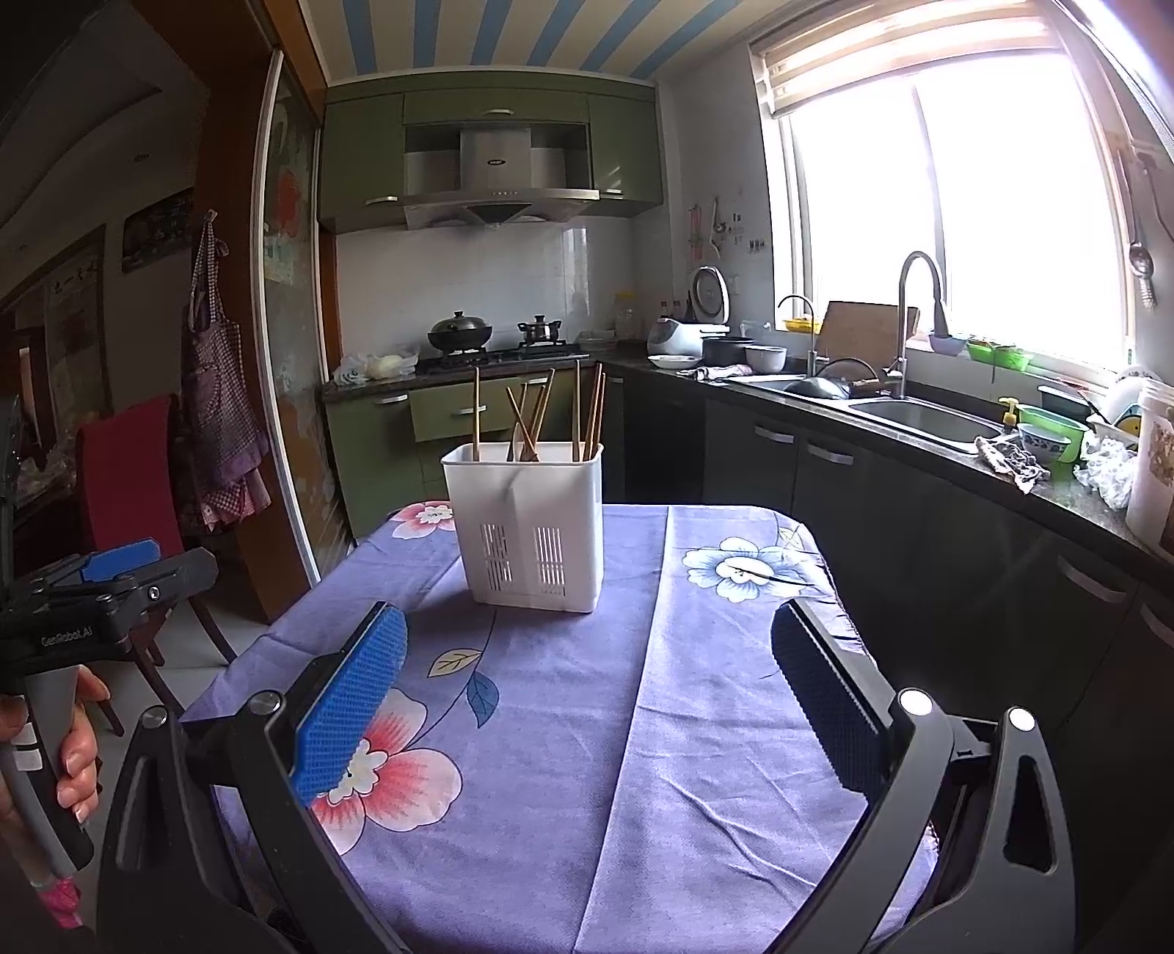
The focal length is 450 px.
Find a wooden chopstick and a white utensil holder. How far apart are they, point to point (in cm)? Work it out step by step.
Wooden chopstick: at (527, 439), depth ≈ 43.0 cm
White utensil holder: at (527, 521), depth ≈ 40.3 cm
Difference in the image plane ≈ 7.6 cm
Depth difference = 43.0 − 40.3 = 2.7 cm
Distance = √(difference in the image plane² + depth difference²) = √(7.6² + 2.7²) = 8.1 cm
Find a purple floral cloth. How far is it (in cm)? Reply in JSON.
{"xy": [621, 776], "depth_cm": 25.5}
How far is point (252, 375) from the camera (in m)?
1.115
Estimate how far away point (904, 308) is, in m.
0.938
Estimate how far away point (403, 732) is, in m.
0.290
